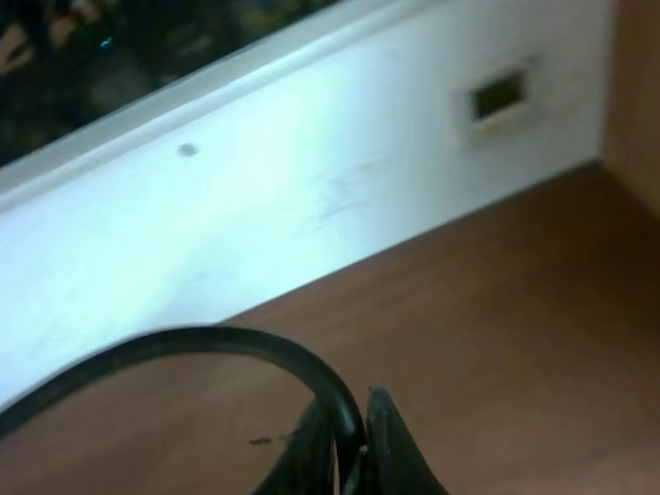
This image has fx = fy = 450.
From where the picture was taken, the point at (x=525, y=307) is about 64cm away.
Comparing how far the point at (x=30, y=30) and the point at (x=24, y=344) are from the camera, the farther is the point at (x=24, y=344).
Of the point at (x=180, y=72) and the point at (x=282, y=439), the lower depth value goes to the point at (x=180, y=72).
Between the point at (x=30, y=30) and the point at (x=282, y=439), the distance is 59cm.
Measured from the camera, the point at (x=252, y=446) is 66cm away.
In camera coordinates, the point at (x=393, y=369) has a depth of 65cm.
